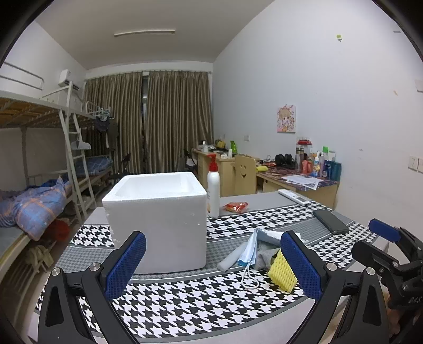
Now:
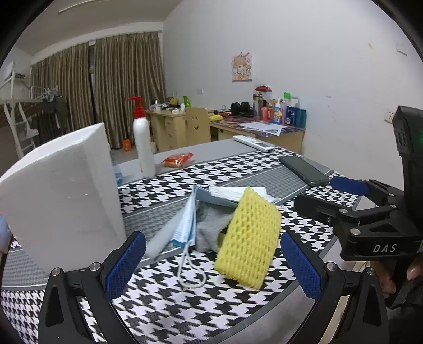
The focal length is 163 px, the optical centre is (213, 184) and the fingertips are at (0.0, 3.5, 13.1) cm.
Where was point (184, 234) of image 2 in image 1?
[247, 257]
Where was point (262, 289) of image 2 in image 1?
[292, 293]
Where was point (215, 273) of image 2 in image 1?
[264, 282]
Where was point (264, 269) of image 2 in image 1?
[295, 280]
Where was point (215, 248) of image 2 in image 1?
[268, 265]
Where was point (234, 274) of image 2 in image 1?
[278, 279]
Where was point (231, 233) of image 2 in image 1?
[279, 257]
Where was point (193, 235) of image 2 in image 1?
[254, 258]
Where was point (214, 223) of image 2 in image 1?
[268, 251]
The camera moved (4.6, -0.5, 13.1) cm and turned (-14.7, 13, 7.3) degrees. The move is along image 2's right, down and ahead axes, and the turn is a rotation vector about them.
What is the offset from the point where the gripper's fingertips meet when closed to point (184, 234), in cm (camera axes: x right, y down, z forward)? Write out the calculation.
Match in image 1: (247, 257)
Lens distortion: too large to triangulate
Depth by eye ≈ 19.6 cm
Right of the camera ≈ -3.6 cm
Down from the camera ≈ 6.3 cm
From the fingertips = (right, down, depth) - fingertips = (-3.6, 6.3, 19.6) - (0.0, 3.5, 13.1) = (-3.6, 2.8, 6.5) cm
Between the fingers? no
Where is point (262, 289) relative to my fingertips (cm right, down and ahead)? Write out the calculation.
Match in image 1: (292, 293)
Lens distortion: too large to triangulate
Depth by eye ≈ 14.5 cm
Right of the camera ≈ 5.4 cm
Down from the camera ≈ 11.5 cm
From the fingertips = (right, down, depth) - fingertips = (5.4, 11.5, 14.5) - (0.0, 3.5, 13.1) = (5.4, 8.0, 1.4) cm
Between the fingers? no
